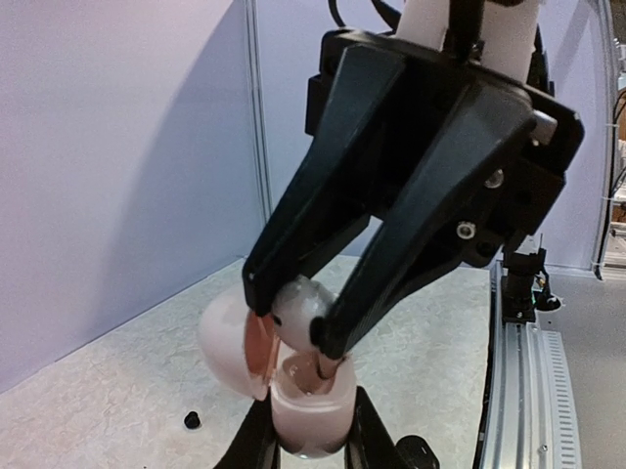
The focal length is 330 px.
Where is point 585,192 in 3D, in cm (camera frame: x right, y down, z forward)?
(69.4, -9.3, 63.9)

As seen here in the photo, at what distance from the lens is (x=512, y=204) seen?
10.1 cm

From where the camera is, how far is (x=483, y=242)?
4.46 inches

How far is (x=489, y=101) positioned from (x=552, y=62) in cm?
84.0

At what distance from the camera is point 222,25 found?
0.856 m

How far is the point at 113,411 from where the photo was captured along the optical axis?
0.390 metres

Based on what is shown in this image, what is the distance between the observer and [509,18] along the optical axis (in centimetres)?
7.9

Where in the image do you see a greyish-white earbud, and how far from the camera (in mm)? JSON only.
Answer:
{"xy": [295, 306], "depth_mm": 66}

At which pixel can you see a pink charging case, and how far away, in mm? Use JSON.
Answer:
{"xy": [311, 411], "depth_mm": 63}

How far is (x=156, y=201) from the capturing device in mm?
742

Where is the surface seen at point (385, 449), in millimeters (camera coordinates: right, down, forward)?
(17, 49, 62)

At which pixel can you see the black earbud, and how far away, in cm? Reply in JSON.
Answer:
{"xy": [193, 421], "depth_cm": 38.0}

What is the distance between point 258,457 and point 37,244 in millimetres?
657

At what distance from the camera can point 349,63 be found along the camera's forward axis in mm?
88

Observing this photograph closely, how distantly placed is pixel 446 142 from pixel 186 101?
0.860 m

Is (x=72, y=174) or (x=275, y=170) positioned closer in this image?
(x=72, y=174)

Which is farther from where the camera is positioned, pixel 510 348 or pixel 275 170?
pixel 275 170

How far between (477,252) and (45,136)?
0.699 m

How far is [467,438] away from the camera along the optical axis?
1.060ft

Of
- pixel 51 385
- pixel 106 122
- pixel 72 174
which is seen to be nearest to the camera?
pixel 51 385
